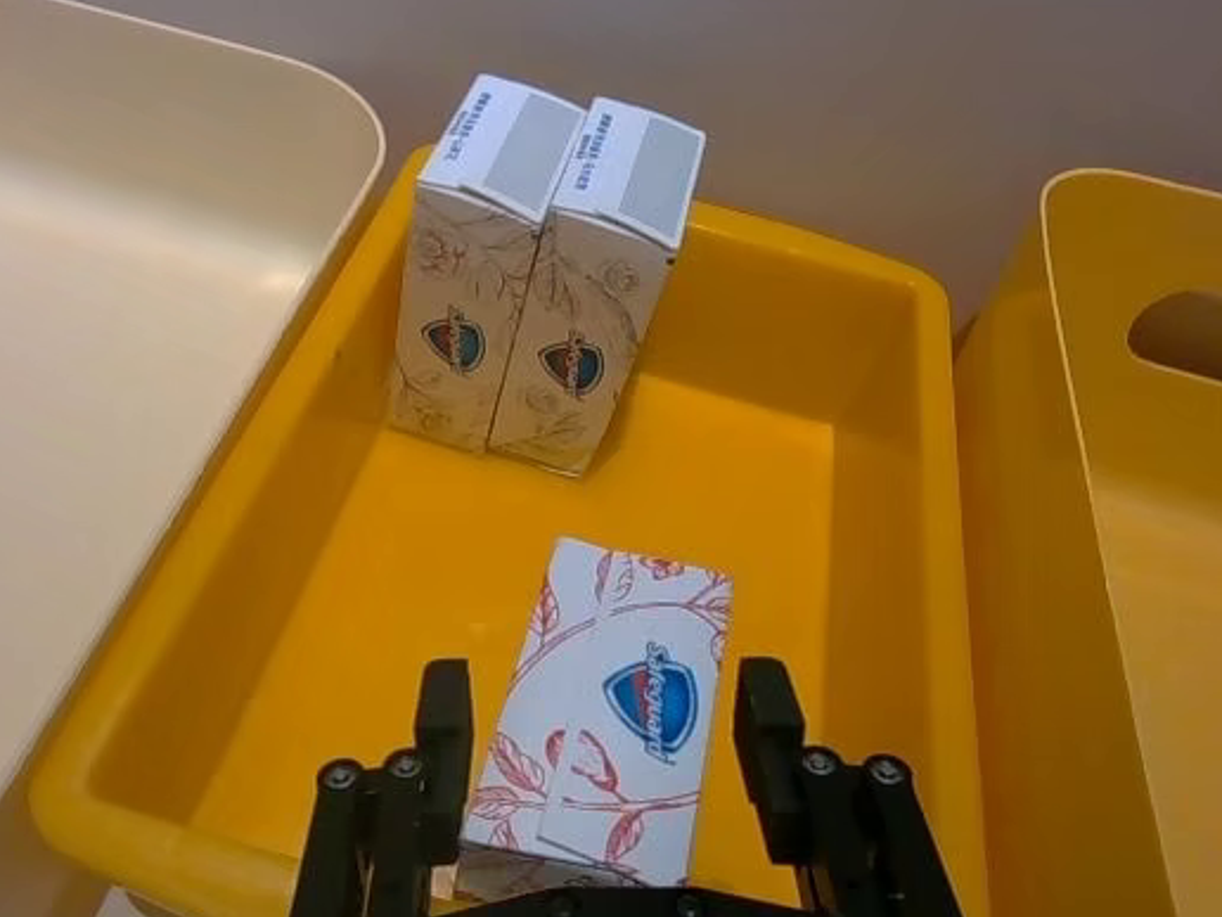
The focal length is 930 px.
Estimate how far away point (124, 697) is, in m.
0.176
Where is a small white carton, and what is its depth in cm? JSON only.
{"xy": [489, 176], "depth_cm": 24.3}
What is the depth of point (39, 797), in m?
0.162
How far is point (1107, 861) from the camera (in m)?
0.150
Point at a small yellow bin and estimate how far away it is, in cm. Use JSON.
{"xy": [346, 550], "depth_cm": 28.5}
